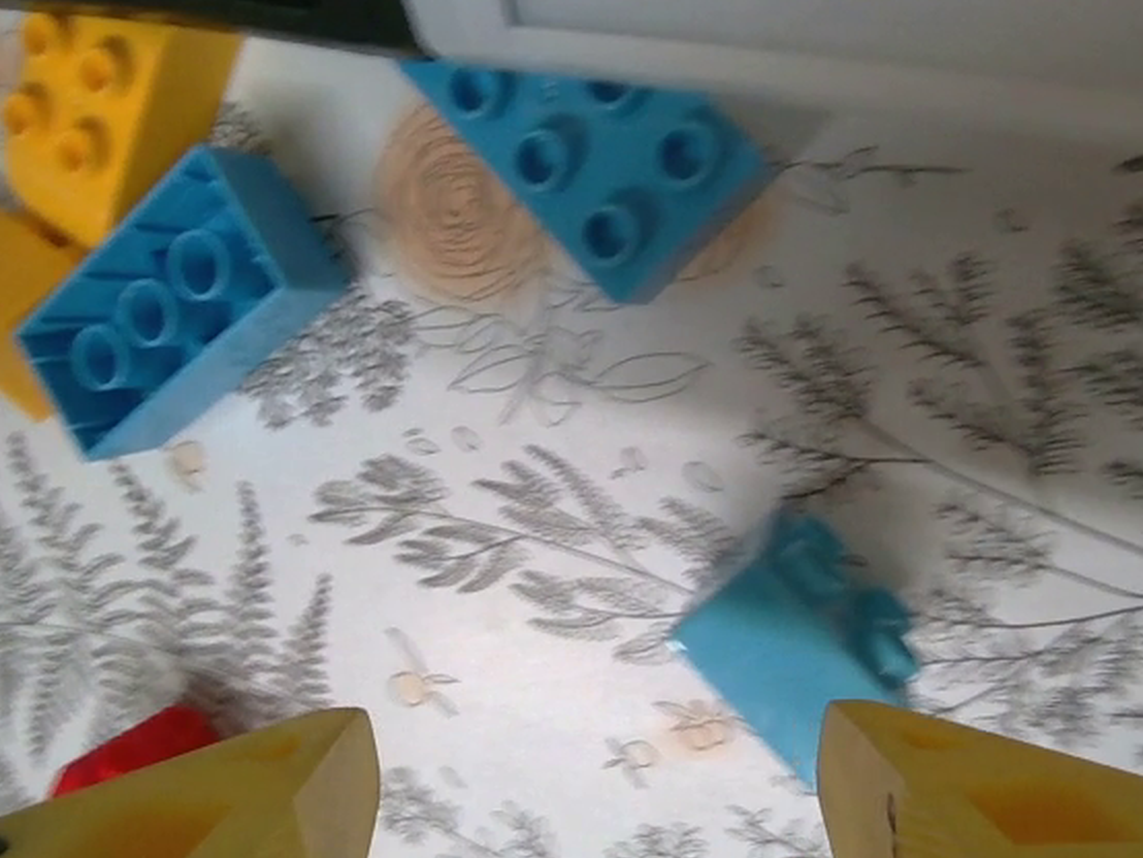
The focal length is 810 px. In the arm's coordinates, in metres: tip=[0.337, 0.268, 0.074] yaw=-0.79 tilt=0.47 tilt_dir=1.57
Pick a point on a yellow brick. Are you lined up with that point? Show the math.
Yellow brick: at (98, 106)
Going straight down, the gripper lands at: (703, 591)
Gap right in the picture ≈ -0.114 m
Gap up in the picture ≈ 0.094 m
Picture right, in the arm's axes = (cos(yaw), sin(yaw)) = (cos(-0.79), sin(-0.79)) = (0.704, -0.710)
Picture up, in the arm's axes = (-sin(yaw), cos(yaw)) = (0.710, 0.704)
Move = gap right × picture right + gap up × picture up = -0.114 × (0.704, -0.710) + 0.094 × (0.710, 0.704) = (-0.014, 0.147) m
New position = tip + move = (0.337, 0.268) + (-0.014, 0.147) = (0.323, 0.415) m
Distance to move = √((-0.014)² + 0.147²) = 0.148 m
Lined up (within 0.02 m)? 0.148 ≥ 0.02, so no
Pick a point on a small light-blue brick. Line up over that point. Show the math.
Small light-blue brick: at (789, 644)
Going straight down, the gripper lands at: (703, 591)
Gap right in the picture ≈ 0.018 m
Gap up in the picture ≈ 0.003 m
Picture right, in the arm's axes = (cos(yaw), sin(yaw)) = (cos(-0.79), sin(-0.79)) = (0.704, -0.710)
Picture up, in the arm's axes = (-sin(yaw), cos(yaw)) = (0.710, 0.704)
Move = gap right × picture right + gap up × picture up = 0.018 × (0.704, -0.710) + 0.003 × (0.710, 0.704) = (0.015, -0.011) m
New position = tip + move = (0.337, 0.268) + (0.015, -0.011) = (0.352, 0.257) m
Distance to move = √(0.015² + (-0.011)²) = 0.019 m
Already lined up (within 0.02 m)? 0.019 < 0.02, so yes
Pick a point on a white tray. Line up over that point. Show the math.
White tray: at (851, 5)
Going straight down, the gripper lands at: (703, 591)
Gap right in the picture ≈ 0.026 m
Gap up in the picture ≈ 0.086 m
Picture right, in the arm's axes = (cos(yaw), sin(yaw)) = (cos(-0.79), sin(-0.79)) = (0.704, -0.710)
Picture up, in the arm's axes = (-sin(yaw), cos(yaw)) = (0.710, 0.704)
Move = gap right × picture right + gap up × picture up = 0.026 × (0.704, -0.710) + 0.086 × (0.710, 0.704) = (0.079, 0.042) m
New position = tip + move = (0.337, 0.268) + (0.079, 0.042) = (0.416, 0.310) m
Distance to move = √(0.079² + 0.042²) = 0.089 m
Already lined up (within 0.02 m)? 0.089 ≥ 0.02, so no
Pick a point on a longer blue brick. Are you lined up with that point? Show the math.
Longer blue brick: at (161, 324)
Going straight down, the gripper lands at: (703, 591)
Gap right in the picture ≈ -0.103 m
Gap up in the picture ≈ 0.051 m
Picture right, in the arm's axes = (cos(yaw), sin(yaw)) = (cos(-0.79), sin(-0.79)) = (0.704, -0.710)
Picture up, in the arm's axes = (-sin(yaw), cos(yaw)) = (0.710, 0.704)
Move = gap right × picture right + gap up × picture up = -0.103 × (0.704, -0.710) + 0.051 × (0.710, 0.704) = (-0.036, 0.109) m
New position = tip + move = (0.337, 0.268) + (-0.036, 0.109) = (0.301, 0.377) m
Distance to move = √((-0.036)² + 0.109²) = 0.115 m
Lined up (within 0.02 m)? 0.115 ≥ 0.02, so no
